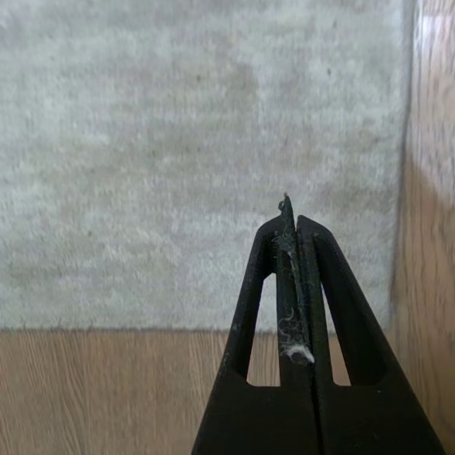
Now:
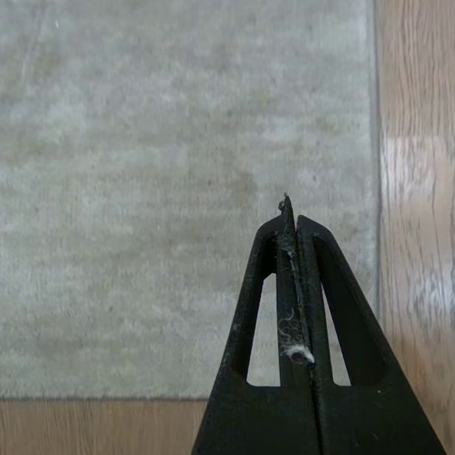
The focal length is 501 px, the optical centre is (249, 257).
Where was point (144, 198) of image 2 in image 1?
[120, 98]
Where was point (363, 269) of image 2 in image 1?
[383, 186]
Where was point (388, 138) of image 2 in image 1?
[425, 16]
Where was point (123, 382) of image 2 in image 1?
[110, 314]
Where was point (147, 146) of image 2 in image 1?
[118, 29]
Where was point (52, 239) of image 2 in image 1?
[12, 152]
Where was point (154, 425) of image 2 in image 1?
[148, 356]
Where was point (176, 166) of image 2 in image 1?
[156, 56]
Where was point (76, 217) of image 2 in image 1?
[38, 124]
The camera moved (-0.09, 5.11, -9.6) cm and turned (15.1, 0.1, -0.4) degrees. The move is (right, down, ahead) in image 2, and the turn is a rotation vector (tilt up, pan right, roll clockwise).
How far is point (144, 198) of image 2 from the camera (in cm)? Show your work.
Match in image 1: (120, 98)
Lens distortion: small
Without the rotation = (120, 98) rotated by (-15.1, -0.1, 0.4) degrees = (126, 234)
Shift in y = 234 - 198 = 36 px
Pixels from centre = 234 - 257 = -23 px
Depth = (focal length * move down - pixels from centre * move ahead) / shift = (501 * 5.11 - (-23) * (-9.6)) / 36 = (2560.11 - 220.8) / 36 = 2339.31 / 36 = 65.0 cm
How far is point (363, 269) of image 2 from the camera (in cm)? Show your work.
Match in image 1: (383, 186)
Lens distortion: small
Without the rotation = (383, 186) rotated by (-15.1, -0.1, 0.4) degrees = (382, 320)
Shift in y = 320 - 269 = 51 px
Pixels from centre = 320 - 257 = 63 px
Depth = (focal length * move down - pixels from centre * move ahead) / shift = (501 * 5.11 - 63 * (-9.6)) / 51 = (2560.11 - (-604.8)) / 51 = 3164.91 / 51 = 62.1 cm
